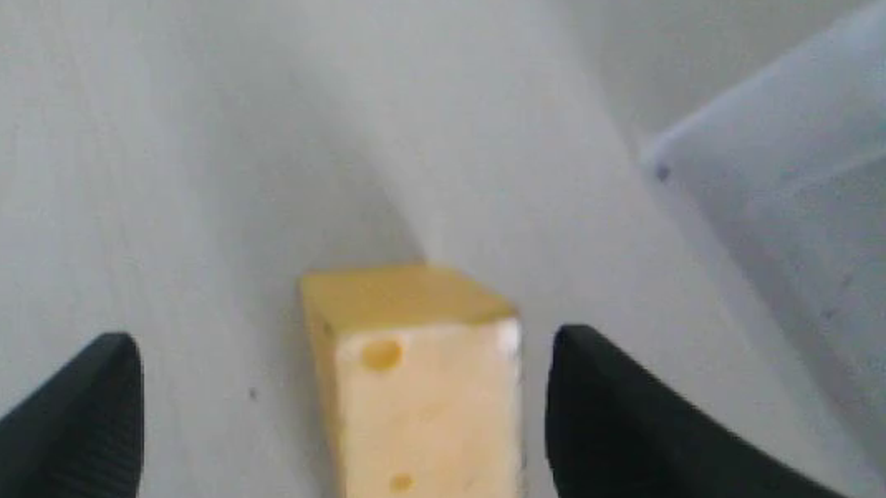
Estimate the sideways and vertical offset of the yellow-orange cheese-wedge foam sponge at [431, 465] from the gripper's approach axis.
The in-plane displacement from the gripper axis to the yellow-orange cheese-wedge foam sponge at [431, 465] amounts to 1.4 centimetres right and 2.5 centimetres down.
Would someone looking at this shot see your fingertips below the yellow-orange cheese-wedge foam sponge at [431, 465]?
No.
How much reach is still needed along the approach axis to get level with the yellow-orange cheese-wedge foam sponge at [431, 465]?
Around 1.2 centimetres forward.
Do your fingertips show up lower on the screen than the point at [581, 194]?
Yes.
